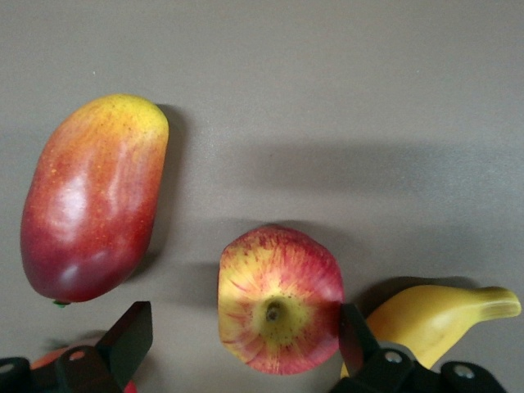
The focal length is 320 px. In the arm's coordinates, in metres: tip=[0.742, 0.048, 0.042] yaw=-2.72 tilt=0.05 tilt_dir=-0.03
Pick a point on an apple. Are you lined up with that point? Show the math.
Apple: pixel (278, 299)
Going straight down, the gripper lands at: (244, 319)
Gap right in the image ≈ 0.018 m
Gap up in the image ≈ 0.018 m
Image right, in the arm's axes = (cos(yaw), sin(yaw)) = (cos(-2.72), sin(-2.72)) = (-0.912, -0.409)
Image up, in the arm's axes = (-sin(yaw), cos(yaw)) = (0.409, -0.912)
Move = gap right × image right + gap up × image up = 0.018 × (-0.912, -0.409) + 0.018 × (0.409, -0.912) = (-0.009, -0.024) m
Target = tip + move = (0.742, 0.048) + (-0.009, -0.024) = (0.733, 0.024) m
Distance to move = √((-0.009)² + (-0.024)²) = 0.026 m
Lined up (within 0.02 m)? 0.026 ≥ 0.02, so no
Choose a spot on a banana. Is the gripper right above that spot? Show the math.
Banana: pixel (434, 314)
Going straight down, the gripper lands at: (244, 319)
Gap right in the image ≈ 0.104 m
Gap up in the image ≈ -0.004 m
Image right, in the arm's axes = (cos(yaw), sin(yaw)) = (cos(-2.72), sin(-2.72)) = (-0.912, -0.409)
Image up, in the arm's axes = (-sin(yaw), cos(yaw)) = (0.409, -0.912)
Move = gap right × image right + gap up × image up = 0.104 × (-0.912, -0.409) + (-0.004) × (0.409, -0.912) = (-0.096, -0.039) m
Target = tip + move = (0.742, 0.048) + (-0.096, -0.039) = (0.646, 0.009) m
Distance to move = √((-0.096)² + (-0.039)²) = 0.104 m
Lined up (within 0.02 m)? 0.104 ≥ 0.02, so no
